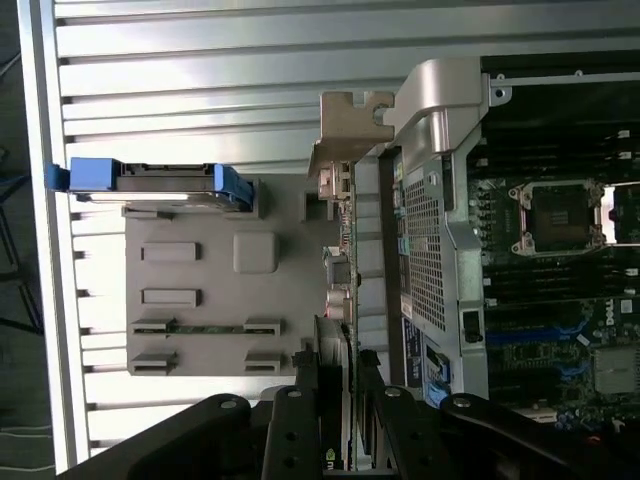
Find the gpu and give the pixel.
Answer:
(342, 240)

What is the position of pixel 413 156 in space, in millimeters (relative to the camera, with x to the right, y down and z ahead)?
(82, -77, 341)

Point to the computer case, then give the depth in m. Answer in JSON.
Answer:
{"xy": [430, 229], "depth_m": 0.288}

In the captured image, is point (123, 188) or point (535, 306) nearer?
point (123, 188)

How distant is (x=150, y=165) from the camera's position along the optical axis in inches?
9.94

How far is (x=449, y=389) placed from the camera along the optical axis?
26.7 centimetres

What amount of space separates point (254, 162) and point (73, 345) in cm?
27.0

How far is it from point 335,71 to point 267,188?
0.141 meters

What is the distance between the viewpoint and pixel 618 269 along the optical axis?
0.396 metres

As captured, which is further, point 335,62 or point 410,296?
point 335,62

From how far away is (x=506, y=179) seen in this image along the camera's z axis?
1.287 ft

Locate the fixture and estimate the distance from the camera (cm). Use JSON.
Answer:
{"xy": [201, 270], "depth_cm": 40.1}

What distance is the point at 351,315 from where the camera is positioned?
0.483 ft

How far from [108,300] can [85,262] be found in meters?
0.046

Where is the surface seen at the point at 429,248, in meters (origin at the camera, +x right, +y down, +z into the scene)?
(0.083, 0.003, 0.294)

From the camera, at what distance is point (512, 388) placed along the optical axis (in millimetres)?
398

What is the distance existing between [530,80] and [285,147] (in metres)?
0.234

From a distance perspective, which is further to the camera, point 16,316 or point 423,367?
point 16,316

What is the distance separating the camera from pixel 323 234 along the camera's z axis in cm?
40.5

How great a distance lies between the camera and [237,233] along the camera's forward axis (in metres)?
0.265
